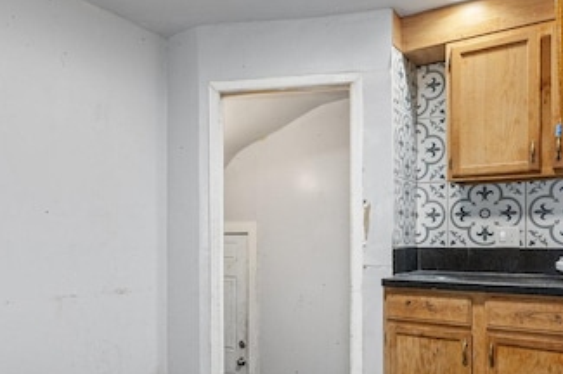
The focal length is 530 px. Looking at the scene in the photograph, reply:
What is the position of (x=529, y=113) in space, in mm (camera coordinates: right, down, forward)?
(1188, -338, 2894)

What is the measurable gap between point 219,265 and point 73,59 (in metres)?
1.39

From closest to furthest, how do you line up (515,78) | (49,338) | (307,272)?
(49,338) → (515,78) → (307,272)

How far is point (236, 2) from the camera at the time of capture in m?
2.96

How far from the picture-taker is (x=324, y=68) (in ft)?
10.3

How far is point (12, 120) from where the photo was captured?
7.71 feet

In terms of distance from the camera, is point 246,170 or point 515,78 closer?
point 515,78

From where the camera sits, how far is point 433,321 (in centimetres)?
272

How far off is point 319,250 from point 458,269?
4.26 feet

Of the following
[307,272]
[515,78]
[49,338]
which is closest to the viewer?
[49,338]

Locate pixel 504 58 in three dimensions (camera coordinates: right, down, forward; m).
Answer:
(1.09, -0.62, 2.98)

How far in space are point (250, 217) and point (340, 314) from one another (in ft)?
3.77

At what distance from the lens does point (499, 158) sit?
294 cm

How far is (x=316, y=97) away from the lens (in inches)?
166

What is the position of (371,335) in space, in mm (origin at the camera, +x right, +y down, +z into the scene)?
(481, 820, 2937)

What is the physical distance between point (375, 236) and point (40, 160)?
1795 millimetres

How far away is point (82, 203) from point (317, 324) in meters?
2.31

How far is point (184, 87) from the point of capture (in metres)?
3.28

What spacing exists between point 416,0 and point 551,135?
970 millimetres

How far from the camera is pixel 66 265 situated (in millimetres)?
2553

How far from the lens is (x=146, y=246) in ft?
10.1

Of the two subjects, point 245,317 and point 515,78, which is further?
point 245,317

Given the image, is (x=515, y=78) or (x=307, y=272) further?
(x=307, y=272)
